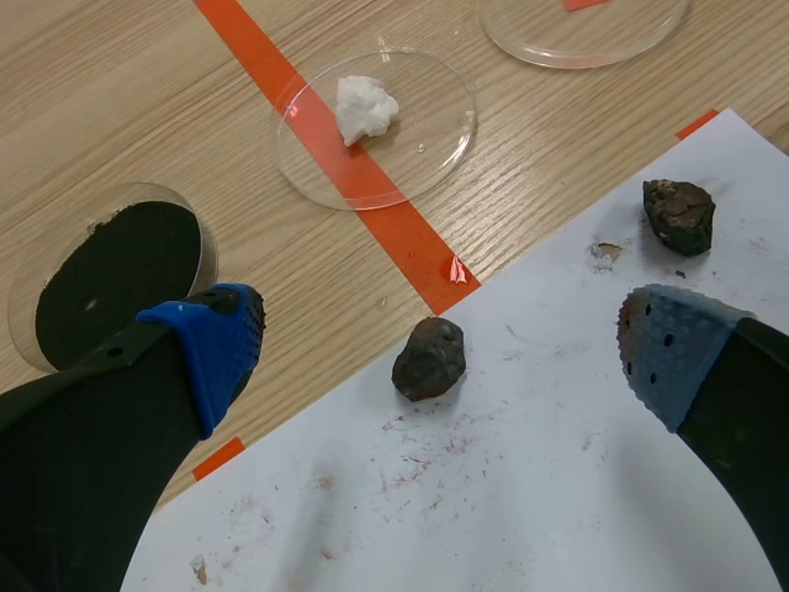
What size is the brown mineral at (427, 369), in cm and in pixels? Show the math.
Physical size ≈ 2.8 cm
Endpoints: (410, 399), (454, 324)
Size in pixels = sqrt((454 - 410)^2 + (399 - 324)^2) = 87 px
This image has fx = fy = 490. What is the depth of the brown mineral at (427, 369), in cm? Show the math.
Depth = focal length * physical size / size in pixels = 490 * 2.8 / 87 = 15.8 cm
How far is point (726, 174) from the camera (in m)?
0.173
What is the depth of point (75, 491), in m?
0.066
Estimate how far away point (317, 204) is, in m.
0.204
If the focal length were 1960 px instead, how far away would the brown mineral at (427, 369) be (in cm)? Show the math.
Depth = focal length * physical size / size in pixels = 1960 * 2.8 / 87 = 63.1 cm
